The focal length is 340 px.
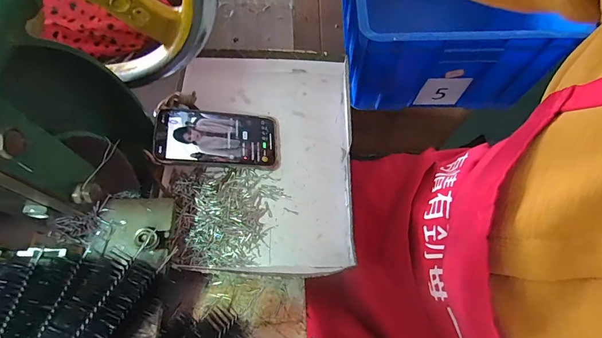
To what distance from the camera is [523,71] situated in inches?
26.68

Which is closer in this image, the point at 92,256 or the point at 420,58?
the point at 92,256

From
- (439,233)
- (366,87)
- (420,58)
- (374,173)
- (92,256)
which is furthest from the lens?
(366,87)

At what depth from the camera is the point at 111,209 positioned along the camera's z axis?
13.80 inches

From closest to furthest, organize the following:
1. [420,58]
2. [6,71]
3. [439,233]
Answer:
[6,71] < [439,233] < [420,58]

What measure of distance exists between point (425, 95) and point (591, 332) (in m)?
0.669

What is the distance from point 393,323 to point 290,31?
1.464 feet

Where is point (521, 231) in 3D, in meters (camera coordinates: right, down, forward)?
(0.132, 0.038, 0.203)

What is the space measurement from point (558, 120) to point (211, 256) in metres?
0.342

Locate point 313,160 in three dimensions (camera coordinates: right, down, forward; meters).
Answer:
(0.016, -0.012, 0.451)

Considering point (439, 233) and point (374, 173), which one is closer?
point (439, 233)

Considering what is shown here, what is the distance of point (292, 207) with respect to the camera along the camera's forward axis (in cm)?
42.2

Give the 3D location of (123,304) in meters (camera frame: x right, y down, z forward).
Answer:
(-0.166, 0.127, 0.319)

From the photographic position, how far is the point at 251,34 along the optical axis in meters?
0.533

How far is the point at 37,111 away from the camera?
294mm

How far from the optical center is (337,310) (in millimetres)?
481

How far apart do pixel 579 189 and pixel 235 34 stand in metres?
0.486

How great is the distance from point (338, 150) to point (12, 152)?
35.5 centimetres

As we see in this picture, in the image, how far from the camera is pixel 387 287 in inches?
17.58

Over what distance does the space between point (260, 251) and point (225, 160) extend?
0.385 feet

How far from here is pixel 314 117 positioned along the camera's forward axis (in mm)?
479

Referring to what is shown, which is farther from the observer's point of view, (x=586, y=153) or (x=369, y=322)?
(x=369, y=322)

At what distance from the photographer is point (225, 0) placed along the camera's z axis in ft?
1.823
